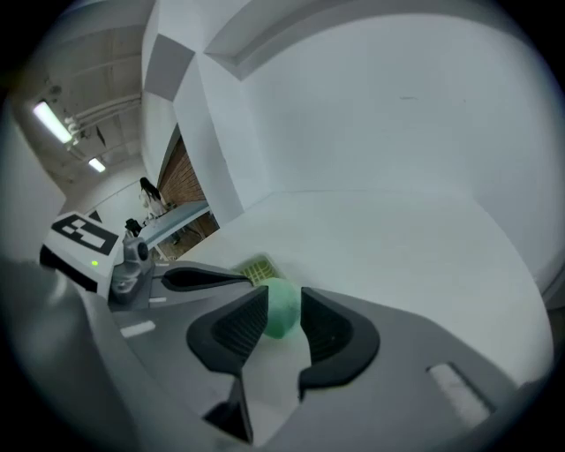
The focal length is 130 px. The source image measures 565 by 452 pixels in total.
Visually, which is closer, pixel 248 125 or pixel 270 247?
pixel 270 247

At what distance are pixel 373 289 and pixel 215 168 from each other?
24.96 inches

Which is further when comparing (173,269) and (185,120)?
(185,120)

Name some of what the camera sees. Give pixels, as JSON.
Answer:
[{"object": "soap", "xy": [282, 313]}]

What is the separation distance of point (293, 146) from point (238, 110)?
283 millimetres

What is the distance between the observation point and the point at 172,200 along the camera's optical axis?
101.19 inches

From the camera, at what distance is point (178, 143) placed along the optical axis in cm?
106.9

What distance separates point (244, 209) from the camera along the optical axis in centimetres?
53.7

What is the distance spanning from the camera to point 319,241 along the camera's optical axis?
0.279 meters

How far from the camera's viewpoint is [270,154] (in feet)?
1.805

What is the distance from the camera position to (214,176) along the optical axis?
54.9 centimetres

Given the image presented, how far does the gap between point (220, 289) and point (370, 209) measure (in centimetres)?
37.1

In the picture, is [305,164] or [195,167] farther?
[195,167]

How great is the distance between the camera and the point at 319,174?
48.2cm

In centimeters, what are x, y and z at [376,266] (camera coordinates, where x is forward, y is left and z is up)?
(18.5, -14.9, -7.1)

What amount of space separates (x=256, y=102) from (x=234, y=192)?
1.291 feet

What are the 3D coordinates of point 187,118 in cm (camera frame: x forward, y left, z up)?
(46.1, 46.4, 49.9)

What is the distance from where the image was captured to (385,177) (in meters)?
0.352
